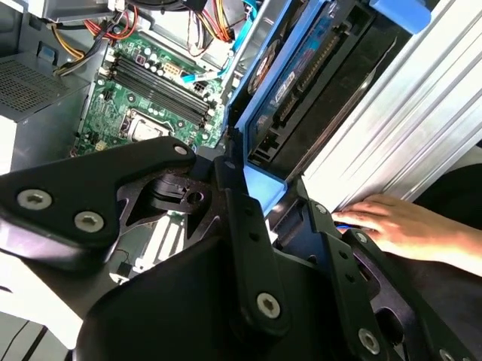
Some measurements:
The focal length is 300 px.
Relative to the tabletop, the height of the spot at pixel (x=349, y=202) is 0.0 centimetres.
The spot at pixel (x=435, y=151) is 0.0 centimetres above the tabletop.
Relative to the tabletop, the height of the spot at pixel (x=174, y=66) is 1.8 centimetres.
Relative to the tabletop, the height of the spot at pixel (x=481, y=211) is 3.0 centimetres.
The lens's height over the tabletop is 41.4 centimetres.
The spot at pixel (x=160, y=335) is 38.3 centimetres above the tabletop.
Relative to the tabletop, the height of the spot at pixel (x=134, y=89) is 1.7 centimetres.
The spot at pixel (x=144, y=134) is 1.6 centimetres above the tabletop.
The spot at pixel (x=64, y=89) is 4.9 centimetres above the tabletop.
